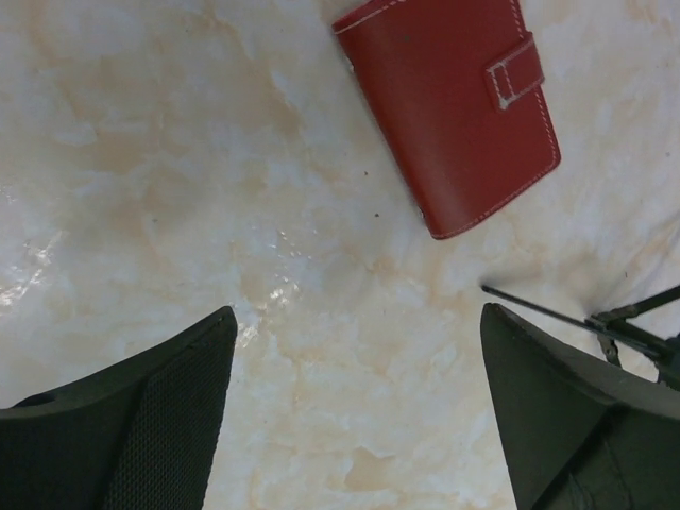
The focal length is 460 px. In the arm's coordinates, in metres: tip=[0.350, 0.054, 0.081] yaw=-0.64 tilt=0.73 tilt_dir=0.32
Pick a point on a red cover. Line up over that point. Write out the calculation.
Red cover: at (442, 55)
Going straight down, the gripper lands at: (293, 260)
Gap right in the image ≈ 0.055 m
Gap up in the image ≈ 0.086 m
Image right, in the arm's axes = (cos(yaw), sin(yaw)) = (cos(-0.64), sin(-0.64)) = (0.802, -0.597)
Image up, in the arm's axes = (-sin(yaw), cos(yaw)) = (0.597, 0.802)
Move = gap right × image right + gap up × image up = 0.055 × (0.802, -0.597) + 0.086 × (0.597, 0.802) = (0.095, 0.036) m
Target = tip + move = (0.350, 0.054) + (0.095, 0.036) = (0.445, 0.090) m
Length of the move = √(0.095² + 0.036²) = 0.102 m
Already lined up (within 0.02 m)? 0.102 ≥ 0.02, so no
